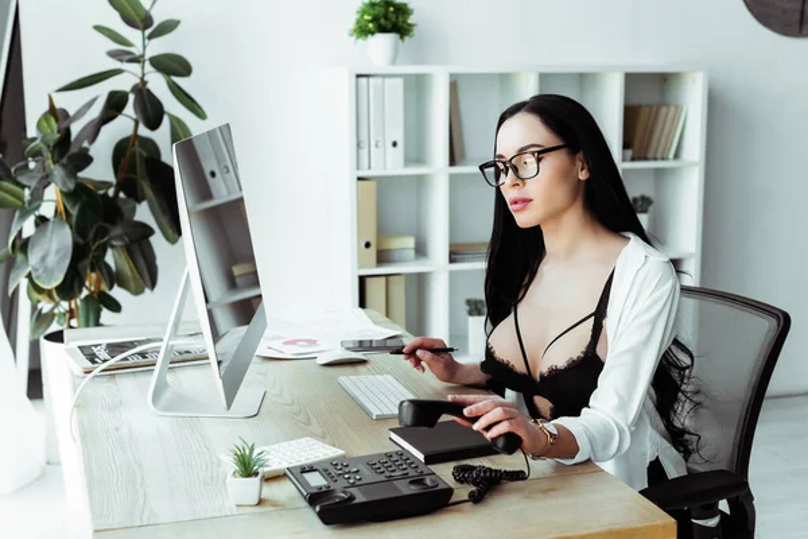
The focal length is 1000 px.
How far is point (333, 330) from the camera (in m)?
2.57
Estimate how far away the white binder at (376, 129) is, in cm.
369.7
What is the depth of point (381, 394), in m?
2.02
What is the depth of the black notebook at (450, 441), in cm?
168.7
